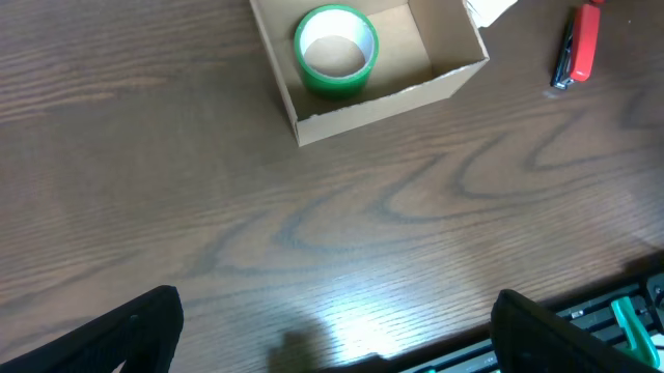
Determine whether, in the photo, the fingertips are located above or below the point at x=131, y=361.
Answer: In the photo, the fingertips are above the point at x=131, y=361.
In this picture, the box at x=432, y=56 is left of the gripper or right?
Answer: Confirmed: right.
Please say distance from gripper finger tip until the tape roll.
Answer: Estimated at 14.1 inches.
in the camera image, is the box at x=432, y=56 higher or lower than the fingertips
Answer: In the camera image, the box at x=432, y=56 appears higher than the fingertips.
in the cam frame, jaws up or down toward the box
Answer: That's a move up.
